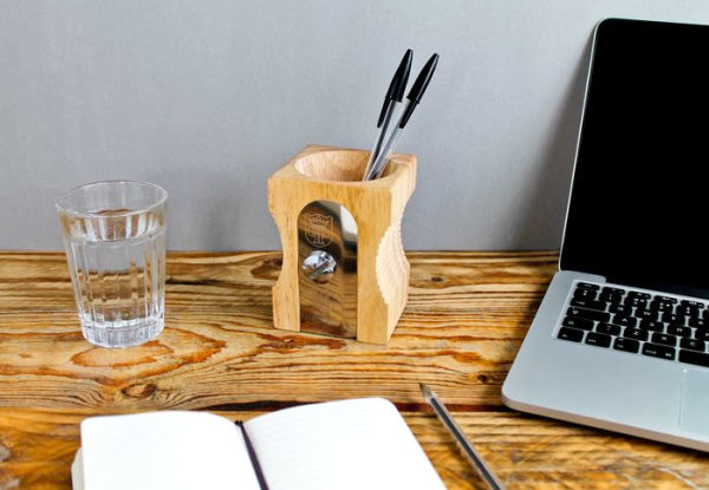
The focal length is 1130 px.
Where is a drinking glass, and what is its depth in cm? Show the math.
Pixel: (116, 259)
Edges: (109, 181), (124, 346)
Apparent size = √((124 - 109)² + (346 - 181)²) = 166 px
Real size ≈ 10.2 cm
Distance = focal length · real size / apparent size = 1130 · 10.2 / 166 = 69.4 cm
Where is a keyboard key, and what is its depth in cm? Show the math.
Pixel: (587, 314)
Edges: (566, 311), (610, 317)
Apparent size = √((610 - 566)² + (317 - 311)²) = 44 px
Real size ≈ 2.7 cm
Distance = focal length · real size / apparent size = 1130 · 2.7 / 44 = 69.3 cm
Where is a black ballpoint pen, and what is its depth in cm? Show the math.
Pixel: (391, 103)
Edges: (365, 175), (410, 50)
Apparent size = √((410 - 365)² + (175 - 50)²) = 133 px
Real size ≈ 8.2 cm
Distance = focal length · real size / apparent size = 1130 · 8.2 / 133 = 69.7 cm
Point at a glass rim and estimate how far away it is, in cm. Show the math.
Pixel: (97, 214)
Edges: (54, 203), (167, 194)
Apparent size = √((167 - 54)² + (203 - 194)²) = 113 px
Real size ≈ 6.9 cm
Distance = focal length · real size / apparent size = 1130 · 6.9 / 113 = 69.0 cm
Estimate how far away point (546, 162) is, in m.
0.799
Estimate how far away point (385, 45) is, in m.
0.766
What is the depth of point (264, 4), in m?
0.757
